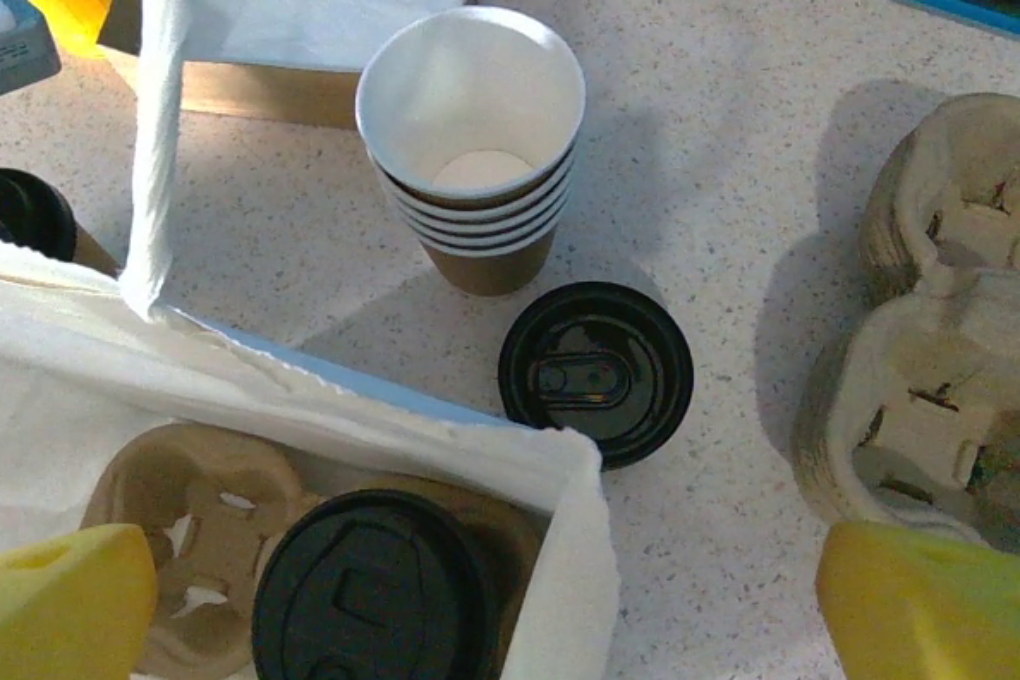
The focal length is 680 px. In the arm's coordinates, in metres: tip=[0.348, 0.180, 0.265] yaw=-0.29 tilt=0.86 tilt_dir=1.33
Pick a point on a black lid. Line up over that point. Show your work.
Black lid: pixel (595, 358)
Going straight down, the gripper lands at: (511, 578)
Gap right in the image ≈ 0.043 m
Gap up in the image ≈ 0.104 m
Image right, in the arm's axes = (cos(yaw), sin(yaw)) = (cos(-0.29), sin(-0.29)) = (0.958, -0.286)
Image up, in the arm's axes = (-sin(yaw), cos(yaw)) = (0.286, 0.958)
Move = gap right × image right + gap up × image up = 0.043 × (0.958, -0.286) + 0.104 × (0.286, 0.958) = (0.071, 0.087) m
Goal = tip + move = (0.348, 0.180) + (0.071, 0.087) = (0.419, 0.267) m
Distance to move = √(0.071² + 0.087²) = 0.112 m
Lined up to begin with (within 0.02 m)? 0.112 ≥ 0.02, so no
